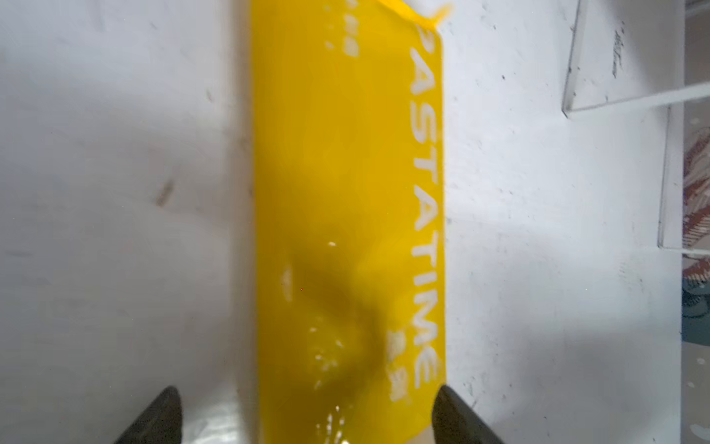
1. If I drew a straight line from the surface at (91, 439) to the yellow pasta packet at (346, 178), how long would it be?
Roughly 4 inches in a straight line.
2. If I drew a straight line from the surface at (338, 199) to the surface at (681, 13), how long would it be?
Roughly 28 inches in a straight line.
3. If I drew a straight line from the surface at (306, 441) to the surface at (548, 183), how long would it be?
Roughly 9 inches in a straight line.
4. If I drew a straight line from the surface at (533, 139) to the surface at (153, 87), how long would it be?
Roughly 9 inches in a straight line.
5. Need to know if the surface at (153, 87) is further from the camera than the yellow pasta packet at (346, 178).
no
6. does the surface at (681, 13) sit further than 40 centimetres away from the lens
yes
